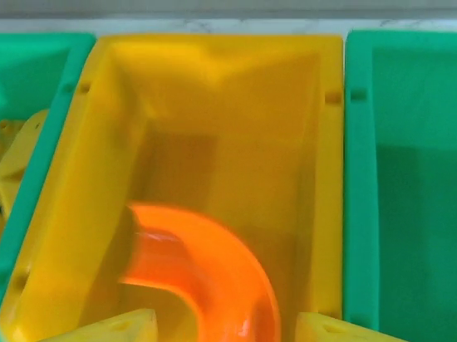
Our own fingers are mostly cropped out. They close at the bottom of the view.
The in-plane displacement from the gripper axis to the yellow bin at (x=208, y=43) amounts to 0.9 centimeters left and 7.6 centimeters up.
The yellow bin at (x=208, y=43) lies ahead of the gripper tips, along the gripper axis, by 10.1 centimeters.
